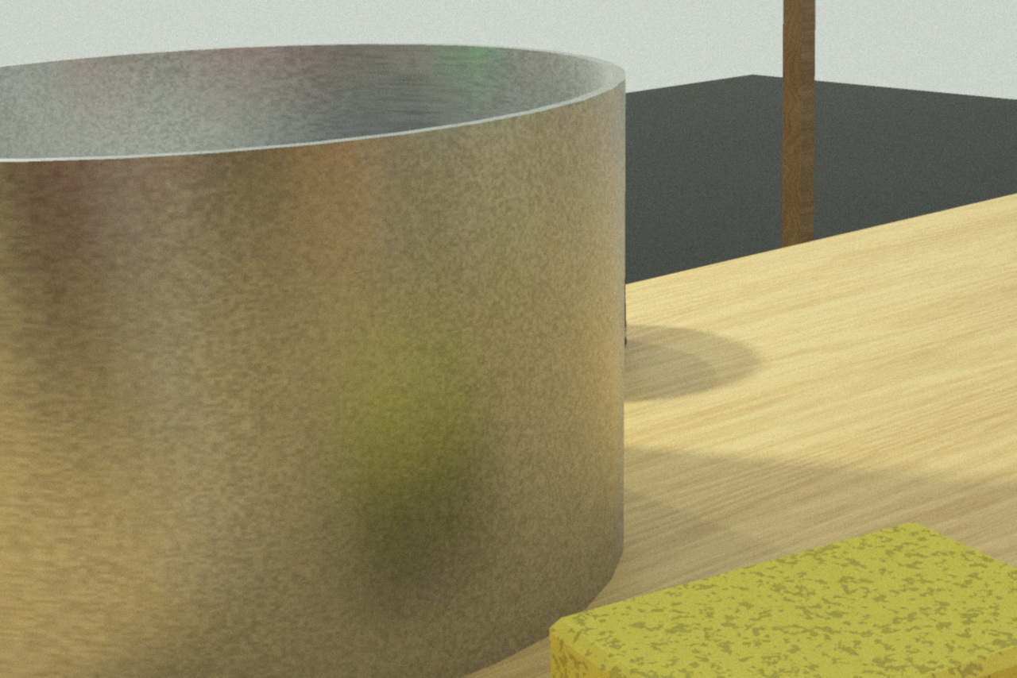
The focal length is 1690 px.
Operator: From the camera's viewpoint, is the spot at pixel (x=530, y=59) closer in than the spot at pixel (x=554, y=251)? Yes or no?
Robot: no
Operator: Report the depth value at the spot at pixel (x=8, y=424). [inches] Use a full sentence.
Robot: From the viewpoint of this photo, the spot at pixel (x=8, y=424) is 12.5 in away.
Operator: Could you tell me how far apart the spot at pixel (x=530, y=59) and the spot at pixel (x=215, y=250) really are? [inches] Use a full sentence.
Robot: The vector from the spot at pixel (x=530, y=59) to the spot at pixel (x=215, y=250) has a length of 6.5 in.
Operator: I want to know how far the spot at pixel (x=215, y=250) is from the camera. [inches] Use a full sentence.
Robot: Relative to the camera, the spot at pixel (x=215, y=250) sits at a depth of 12.0 in.
Operator: What is the depth value of the spot at pixel (x=49, y=464)? [inches] Use a full sentence.
Robot: The distance from the camera to the spot at pixel (x=49, y=464) comes out to 12.5 in.
Operator: depth from camera for the spot at pixel (x=624, y=451)
[inches] Use a full sentence.
Robot: The distance between the lens and the spot at pixel (x=624, y=451) is 19.0 in.
